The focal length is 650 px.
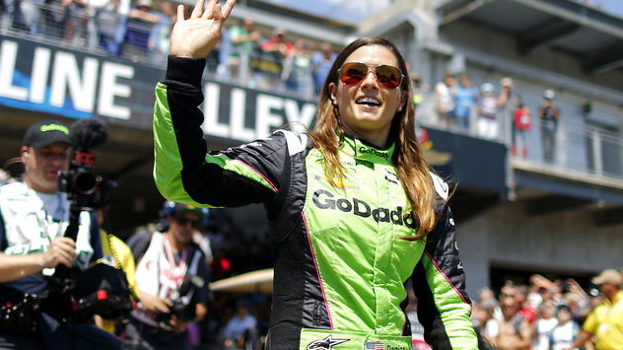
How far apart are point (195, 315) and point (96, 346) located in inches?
66.9

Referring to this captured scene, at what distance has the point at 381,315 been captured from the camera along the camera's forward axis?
1961 mm

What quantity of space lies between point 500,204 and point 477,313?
535cm

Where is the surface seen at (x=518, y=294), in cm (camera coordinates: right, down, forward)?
(370, 214, 1159)

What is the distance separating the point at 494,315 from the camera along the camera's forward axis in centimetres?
1125

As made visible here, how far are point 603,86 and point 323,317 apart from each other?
2232 centimetres

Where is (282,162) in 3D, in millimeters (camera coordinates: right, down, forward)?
(-92, -40, 2062)

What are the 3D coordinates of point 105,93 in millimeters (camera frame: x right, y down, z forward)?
(-3526, -1402, 11204)

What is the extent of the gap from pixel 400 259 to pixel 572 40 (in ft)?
66.6

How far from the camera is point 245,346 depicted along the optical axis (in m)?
11.8

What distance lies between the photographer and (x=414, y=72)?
18707mm

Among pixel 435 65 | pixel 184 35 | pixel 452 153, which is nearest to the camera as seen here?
pixel 184 35

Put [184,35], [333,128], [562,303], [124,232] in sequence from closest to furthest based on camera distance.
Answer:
[184,35], [333,128], [562,303], [124,232]

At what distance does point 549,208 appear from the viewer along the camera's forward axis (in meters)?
18.0

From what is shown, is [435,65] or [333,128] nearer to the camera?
[333,128]

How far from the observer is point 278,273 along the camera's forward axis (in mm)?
2022

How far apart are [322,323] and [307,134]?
660mm

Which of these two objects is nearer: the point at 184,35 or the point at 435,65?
the point at 184,35

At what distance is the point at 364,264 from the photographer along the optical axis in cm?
198

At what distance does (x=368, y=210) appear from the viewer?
6.74ft

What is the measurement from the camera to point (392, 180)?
2200mm

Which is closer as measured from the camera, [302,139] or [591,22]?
[302,139]

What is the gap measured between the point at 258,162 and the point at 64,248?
142 centimetres
